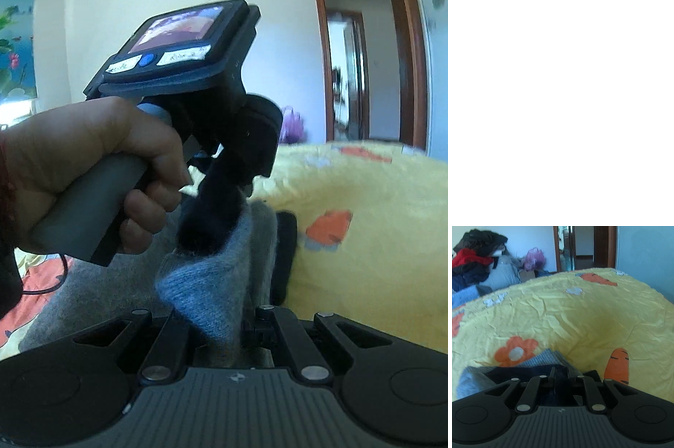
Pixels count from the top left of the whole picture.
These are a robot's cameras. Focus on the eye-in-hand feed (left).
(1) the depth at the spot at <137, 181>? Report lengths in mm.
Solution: 146
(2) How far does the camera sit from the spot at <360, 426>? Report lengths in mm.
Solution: 36
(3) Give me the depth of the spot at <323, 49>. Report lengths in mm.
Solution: 1862
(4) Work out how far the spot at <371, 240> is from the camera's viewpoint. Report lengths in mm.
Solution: 247
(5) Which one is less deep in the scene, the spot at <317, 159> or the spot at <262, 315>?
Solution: spot at <262, 315>
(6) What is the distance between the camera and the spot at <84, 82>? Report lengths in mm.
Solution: 2424
